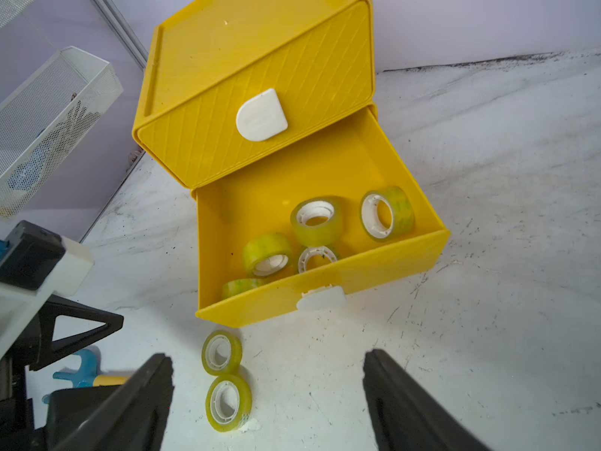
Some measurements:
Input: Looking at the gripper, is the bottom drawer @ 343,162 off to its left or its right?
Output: right
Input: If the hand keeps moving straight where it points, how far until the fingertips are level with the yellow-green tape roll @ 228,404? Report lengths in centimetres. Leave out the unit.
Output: 10.4
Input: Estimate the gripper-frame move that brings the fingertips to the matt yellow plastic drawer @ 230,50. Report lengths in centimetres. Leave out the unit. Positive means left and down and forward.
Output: [3.0, -11.0, 17.5]
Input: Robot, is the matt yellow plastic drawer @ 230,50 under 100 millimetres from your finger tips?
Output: No
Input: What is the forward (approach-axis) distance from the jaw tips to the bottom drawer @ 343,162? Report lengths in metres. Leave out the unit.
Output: 0.216
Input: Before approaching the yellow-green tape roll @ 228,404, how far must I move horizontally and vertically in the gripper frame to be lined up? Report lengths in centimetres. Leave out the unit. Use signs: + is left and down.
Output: [4.2, 21.1]
